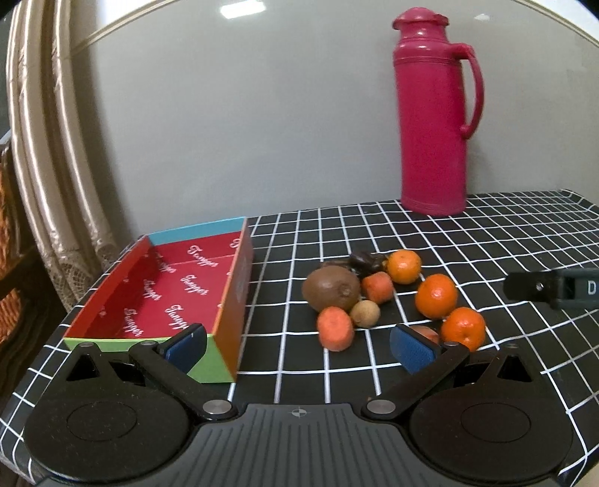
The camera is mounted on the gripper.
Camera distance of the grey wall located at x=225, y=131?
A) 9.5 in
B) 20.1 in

B) 20.1 in

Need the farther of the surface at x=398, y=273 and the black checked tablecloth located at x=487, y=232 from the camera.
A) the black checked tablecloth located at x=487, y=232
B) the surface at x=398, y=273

A) the black checked tablecloth located at x=487, y=232

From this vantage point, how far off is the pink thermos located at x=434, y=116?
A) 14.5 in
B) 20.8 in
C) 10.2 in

A) 14.5 in

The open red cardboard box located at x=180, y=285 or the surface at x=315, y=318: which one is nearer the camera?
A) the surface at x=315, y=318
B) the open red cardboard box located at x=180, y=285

A) the surface at x=315, y=318

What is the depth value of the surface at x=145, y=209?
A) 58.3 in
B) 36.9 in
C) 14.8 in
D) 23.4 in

D) 23.4 in

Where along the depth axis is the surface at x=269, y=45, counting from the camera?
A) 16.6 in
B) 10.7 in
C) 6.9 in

A) 16.6 in

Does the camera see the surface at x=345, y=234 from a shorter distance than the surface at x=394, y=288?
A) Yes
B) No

B) No

